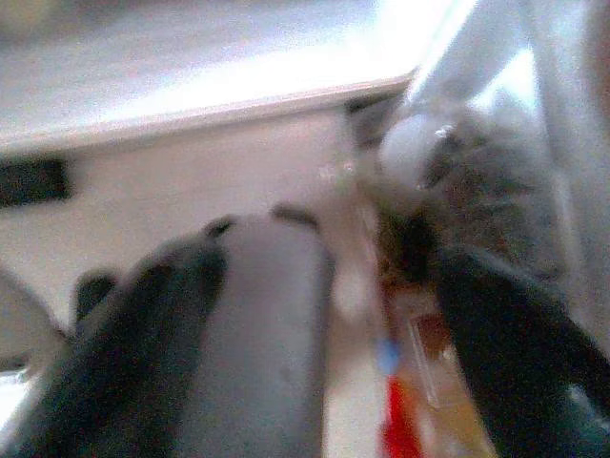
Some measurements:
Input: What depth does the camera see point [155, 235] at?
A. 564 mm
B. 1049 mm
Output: A.
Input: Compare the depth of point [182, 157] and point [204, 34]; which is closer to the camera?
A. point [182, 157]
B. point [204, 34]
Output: B.
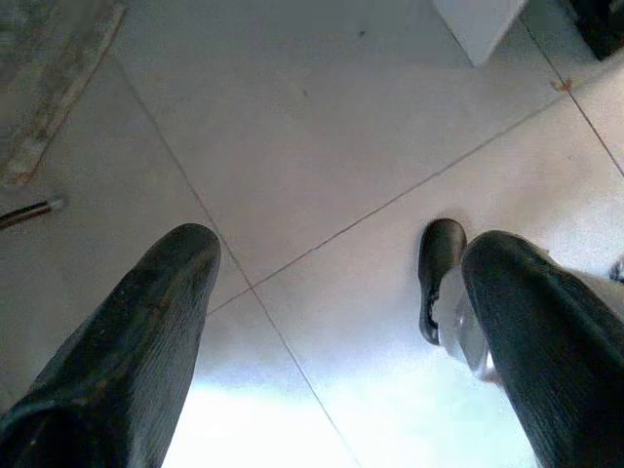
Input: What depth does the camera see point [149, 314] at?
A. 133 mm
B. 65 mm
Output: B.
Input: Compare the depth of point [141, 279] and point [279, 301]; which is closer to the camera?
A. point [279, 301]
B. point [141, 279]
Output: B.
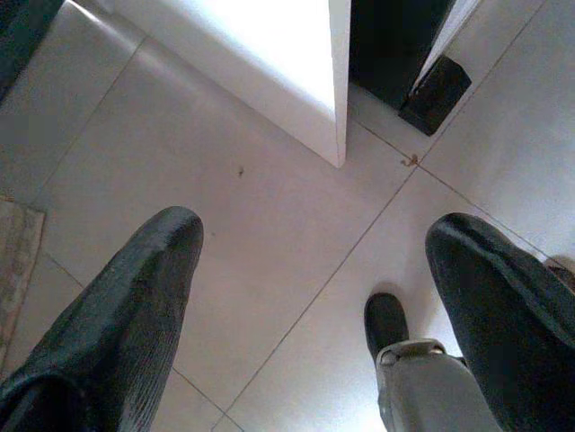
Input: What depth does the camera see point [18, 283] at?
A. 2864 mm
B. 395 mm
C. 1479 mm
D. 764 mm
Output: D.
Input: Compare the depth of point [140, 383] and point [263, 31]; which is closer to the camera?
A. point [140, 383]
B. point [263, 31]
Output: A.
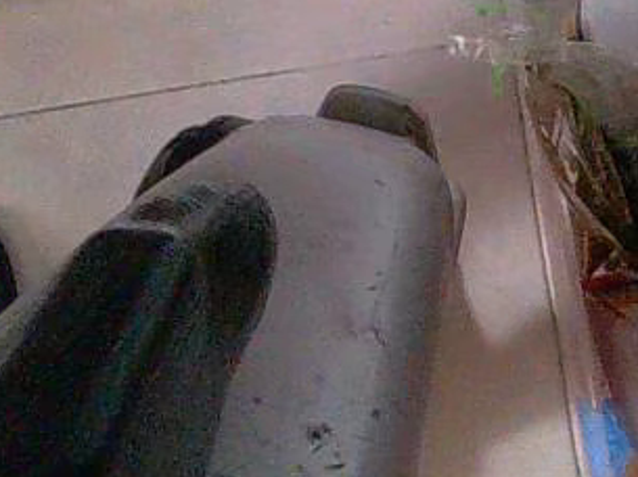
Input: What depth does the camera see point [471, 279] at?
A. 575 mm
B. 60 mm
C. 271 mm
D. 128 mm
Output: A.
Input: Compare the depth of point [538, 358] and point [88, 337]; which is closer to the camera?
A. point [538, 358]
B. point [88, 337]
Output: B.
